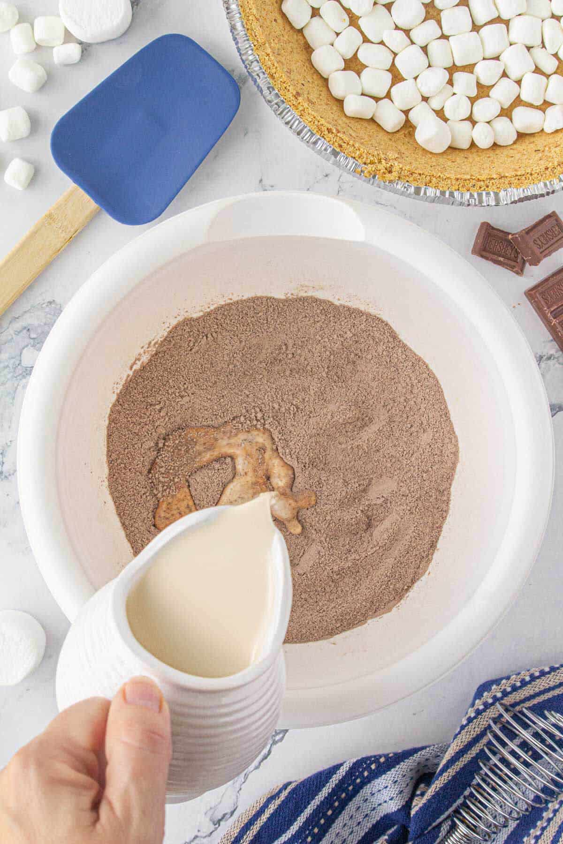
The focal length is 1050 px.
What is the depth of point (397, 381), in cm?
53.1
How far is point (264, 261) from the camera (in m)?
0.518
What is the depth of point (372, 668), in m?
0.498
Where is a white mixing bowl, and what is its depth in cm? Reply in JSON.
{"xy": [330, 273], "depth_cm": 52.2}
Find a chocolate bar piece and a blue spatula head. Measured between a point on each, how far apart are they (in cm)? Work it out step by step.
Chocolate bar piece: pixel (498, 248), depth ~ 53.4 cm
Blue spatula head: pixel (147, 127), depth ~ 52.8 cm
Difference across the image ~ 18.8 cm
Depth difference = 53.4 - 52.8 = 0.6 cm
Total distance = sqrt(difference across the image**2 + depth difference**2) = sqrt(18.8**2 + 0.6**2) = 18.8 cm
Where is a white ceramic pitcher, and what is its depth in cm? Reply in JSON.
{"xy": [191, 700], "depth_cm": 37.2}
